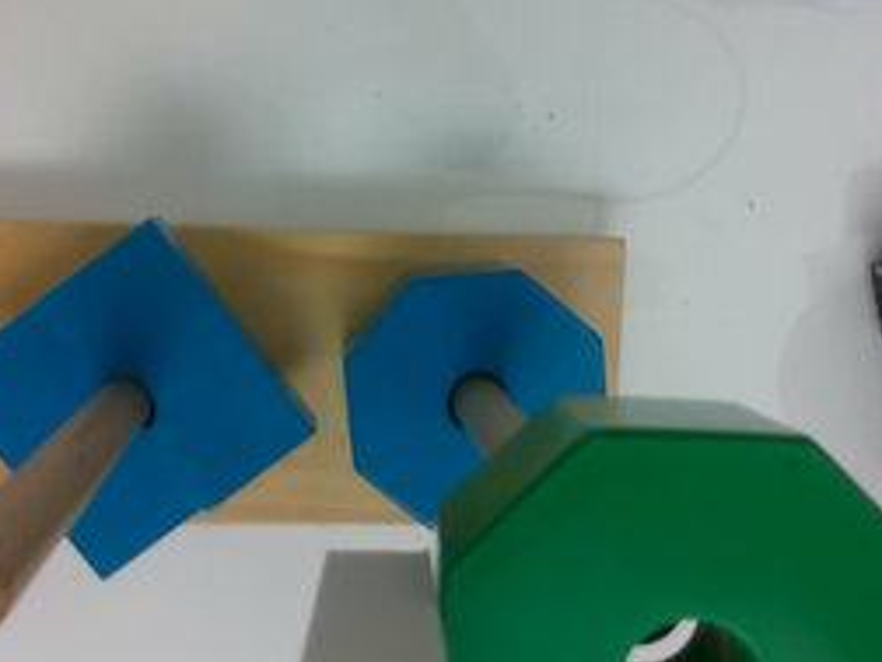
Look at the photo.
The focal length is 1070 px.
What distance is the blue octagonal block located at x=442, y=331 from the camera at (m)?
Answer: 0.29 m.
